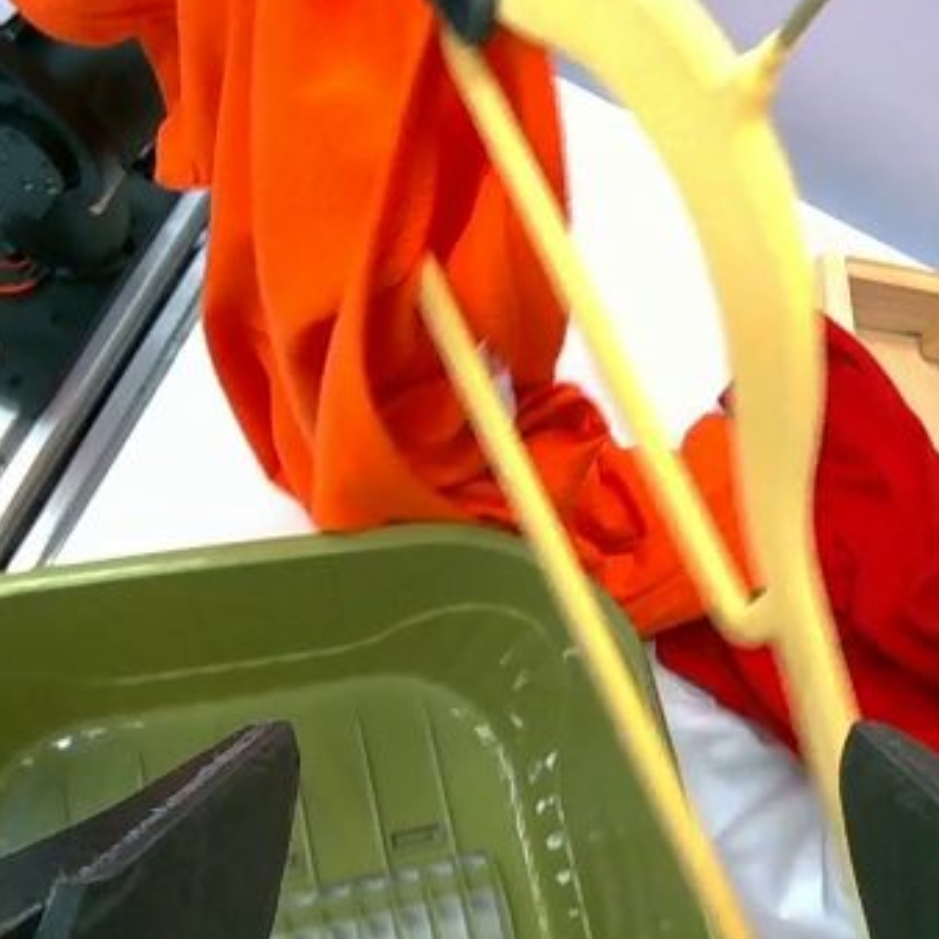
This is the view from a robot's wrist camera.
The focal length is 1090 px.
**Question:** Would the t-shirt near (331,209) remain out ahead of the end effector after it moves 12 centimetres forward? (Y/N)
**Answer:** Y

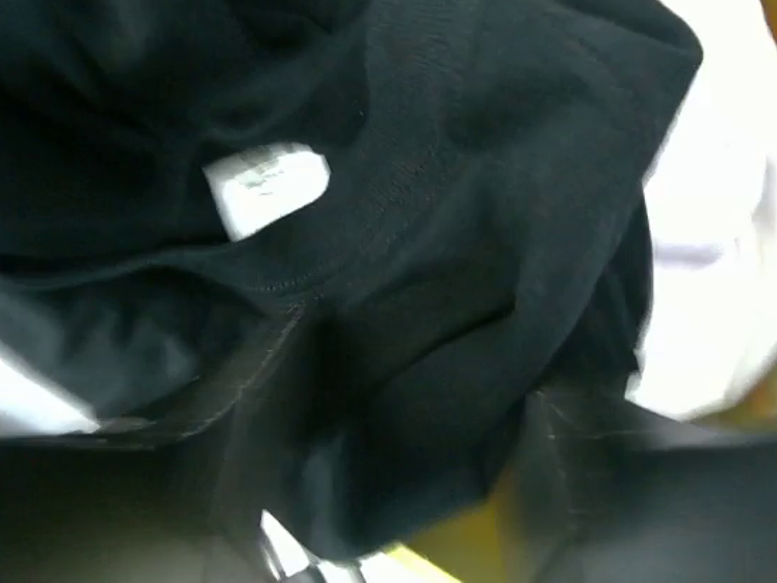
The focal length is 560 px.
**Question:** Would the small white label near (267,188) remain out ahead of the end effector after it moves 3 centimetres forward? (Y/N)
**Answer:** Y

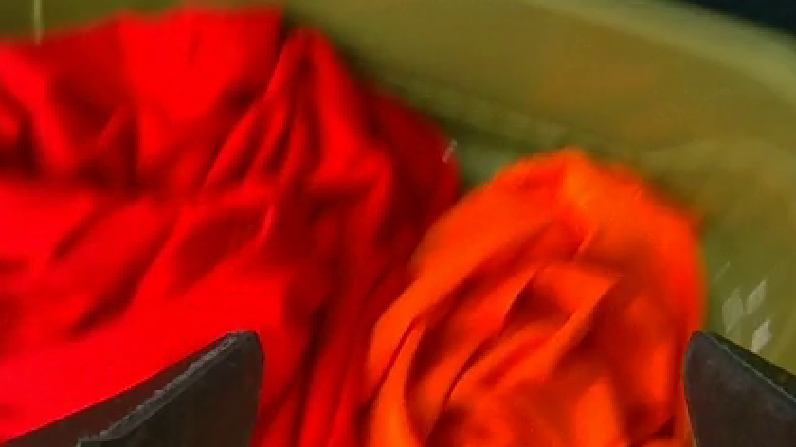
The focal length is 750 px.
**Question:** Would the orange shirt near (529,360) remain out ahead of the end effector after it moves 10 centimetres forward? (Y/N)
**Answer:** N

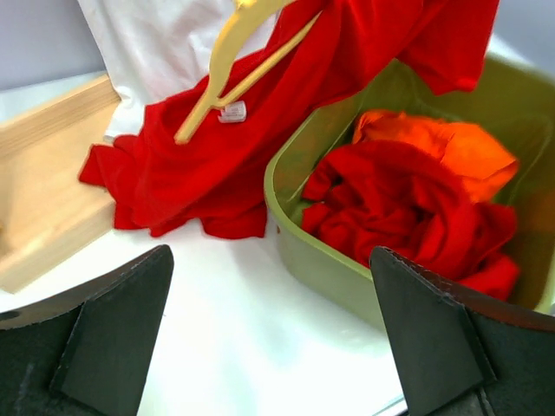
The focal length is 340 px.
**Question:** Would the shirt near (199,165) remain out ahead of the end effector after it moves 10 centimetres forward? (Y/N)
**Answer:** Y

